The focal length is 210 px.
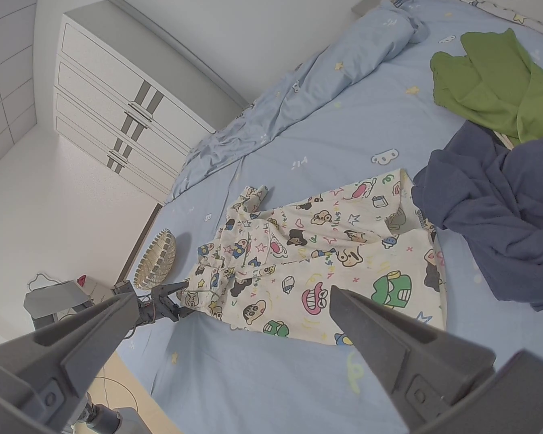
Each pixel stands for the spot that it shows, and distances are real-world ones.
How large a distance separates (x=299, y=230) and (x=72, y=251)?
3.26 metres

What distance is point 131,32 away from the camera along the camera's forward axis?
964 mm

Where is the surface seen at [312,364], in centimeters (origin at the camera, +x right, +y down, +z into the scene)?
(6.5, 20.7, 27.1)

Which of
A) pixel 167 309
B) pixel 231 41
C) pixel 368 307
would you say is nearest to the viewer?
pixel 368 307

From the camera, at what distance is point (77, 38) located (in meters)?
0.73

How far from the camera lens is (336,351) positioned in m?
0.26

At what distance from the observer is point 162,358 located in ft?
1.56

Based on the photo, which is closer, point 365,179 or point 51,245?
point 365,179

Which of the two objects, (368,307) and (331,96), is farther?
(331,96)

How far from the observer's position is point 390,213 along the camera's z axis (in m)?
0.32

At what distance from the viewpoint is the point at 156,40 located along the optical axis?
3.733 ft

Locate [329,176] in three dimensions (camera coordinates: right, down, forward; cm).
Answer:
(12.9, -8.6, 45.7)

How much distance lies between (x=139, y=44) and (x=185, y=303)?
172.4 cm

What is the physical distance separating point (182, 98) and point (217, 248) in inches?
49.21

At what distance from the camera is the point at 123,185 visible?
2.25 m

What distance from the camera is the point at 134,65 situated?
985 mm

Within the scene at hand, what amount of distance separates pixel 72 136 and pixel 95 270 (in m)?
1.87

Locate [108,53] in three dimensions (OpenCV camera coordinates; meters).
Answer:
(-1.068, -1.111, 0.882)

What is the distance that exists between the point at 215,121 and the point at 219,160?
69.5cm

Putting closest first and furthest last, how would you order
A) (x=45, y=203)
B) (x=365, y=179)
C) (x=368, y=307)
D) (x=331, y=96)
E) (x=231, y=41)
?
(x=368, y=307) → (x=365, y=179) → (x=331, y=96) → (x=231, y=41) → (x=45, y=203)

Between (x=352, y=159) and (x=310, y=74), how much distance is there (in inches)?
17.73

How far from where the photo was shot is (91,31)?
28.68 inches

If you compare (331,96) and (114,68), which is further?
(114,68)
